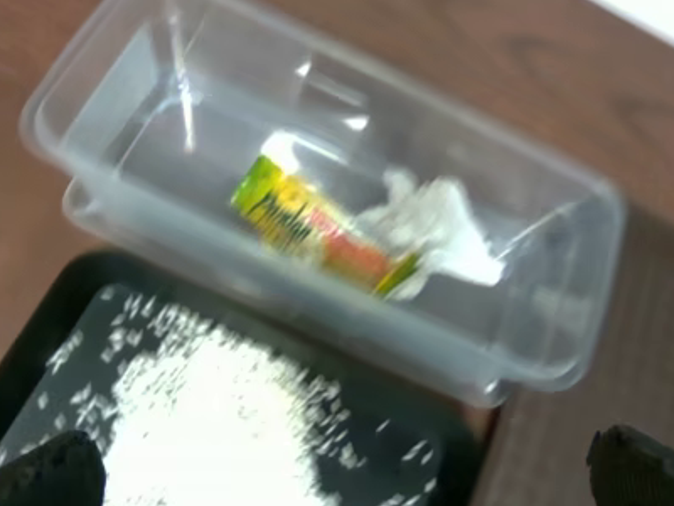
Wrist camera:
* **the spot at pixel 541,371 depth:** 283 millimeters.
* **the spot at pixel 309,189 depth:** 367 millimeters.
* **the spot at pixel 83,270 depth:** 339 millimeters.
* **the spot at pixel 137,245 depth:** 364 millimeters.
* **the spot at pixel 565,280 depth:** 338 millimeters.
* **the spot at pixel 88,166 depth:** 274 millimeters.
